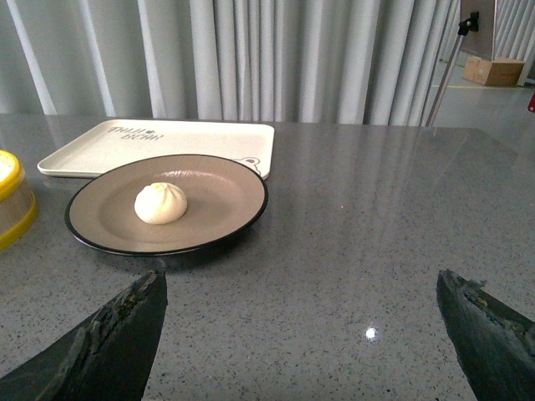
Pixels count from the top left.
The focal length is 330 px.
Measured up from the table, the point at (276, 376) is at 0 millimeters.
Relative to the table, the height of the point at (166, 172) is 38 millimeters.
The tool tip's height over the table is 167 millimeters.
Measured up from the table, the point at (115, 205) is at 30 millimeters.
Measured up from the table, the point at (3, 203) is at 50 millimeters.
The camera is 238 millimeters above the table.
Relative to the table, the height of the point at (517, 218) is 0 millimeters.
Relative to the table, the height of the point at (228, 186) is 34 millimeters.
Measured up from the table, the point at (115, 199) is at 33 millimeters.
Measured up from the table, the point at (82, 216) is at 43 millimeters.
